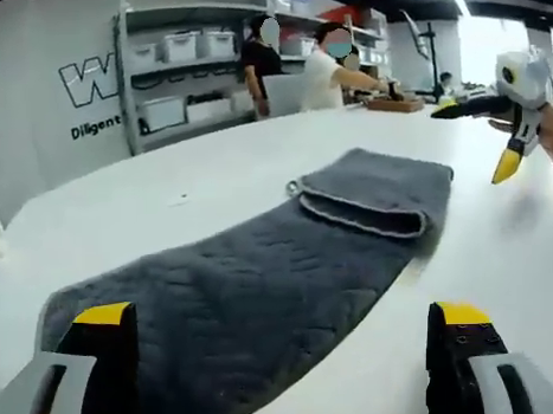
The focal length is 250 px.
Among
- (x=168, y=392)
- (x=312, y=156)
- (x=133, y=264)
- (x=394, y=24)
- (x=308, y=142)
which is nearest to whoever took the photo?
(x=168, y=392)

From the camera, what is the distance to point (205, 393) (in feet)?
0.353

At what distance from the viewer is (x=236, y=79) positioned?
9.059ft

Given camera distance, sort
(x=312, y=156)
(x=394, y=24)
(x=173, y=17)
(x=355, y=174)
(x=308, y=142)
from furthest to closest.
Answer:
(x=394, y=24) → (x=173, y=17) → (x=308, y=142) → (x=312, y=156) → (x=355, y=174)

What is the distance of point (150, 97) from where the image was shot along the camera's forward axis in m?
2.189

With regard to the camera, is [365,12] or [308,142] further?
[365,12]

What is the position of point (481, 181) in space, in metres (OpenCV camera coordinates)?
(0.339, -0.038, 0.312)

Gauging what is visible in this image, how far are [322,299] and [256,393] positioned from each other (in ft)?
0.272

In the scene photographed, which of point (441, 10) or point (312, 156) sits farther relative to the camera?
point (441, 10)

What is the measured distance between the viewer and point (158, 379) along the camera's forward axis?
112 mm

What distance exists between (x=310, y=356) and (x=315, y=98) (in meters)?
1.535

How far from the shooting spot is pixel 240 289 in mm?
183

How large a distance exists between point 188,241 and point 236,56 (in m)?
2.280

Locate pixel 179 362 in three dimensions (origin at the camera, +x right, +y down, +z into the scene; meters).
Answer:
(-0.060, 0.097, 0.125)

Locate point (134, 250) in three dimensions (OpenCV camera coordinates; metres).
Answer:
(-0.169, 0.053, 0.262)

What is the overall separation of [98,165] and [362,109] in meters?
2.381

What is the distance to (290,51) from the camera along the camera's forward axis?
9.047 ft

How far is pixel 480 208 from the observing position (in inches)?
9.71

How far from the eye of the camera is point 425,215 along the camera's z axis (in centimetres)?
20.7

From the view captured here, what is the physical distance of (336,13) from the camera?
3574 millimetres

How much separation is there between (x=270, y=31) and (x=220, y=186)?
7.197ft

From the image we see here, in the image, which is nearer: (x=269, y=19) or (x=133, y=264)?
(x=133, y=264)

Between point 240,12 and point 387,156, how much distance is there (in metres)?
2.643
